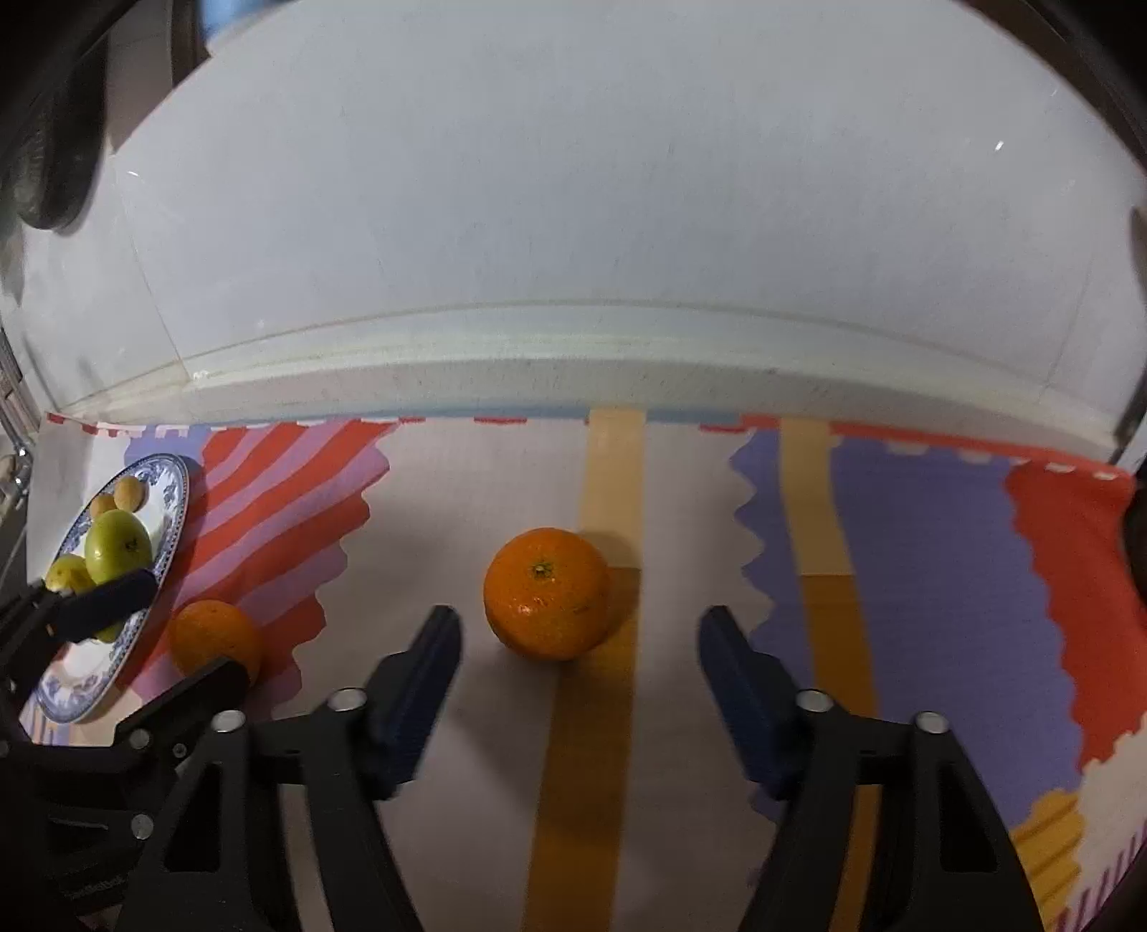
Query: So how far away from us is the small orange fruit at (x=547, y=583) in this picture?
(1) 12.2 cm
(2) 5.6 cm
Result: (1) 12.2 cm
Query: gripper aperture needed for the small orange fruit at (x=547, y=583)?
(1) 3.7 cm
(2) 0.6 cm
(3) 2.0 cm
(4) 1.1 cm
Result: (1) 3.7 cm
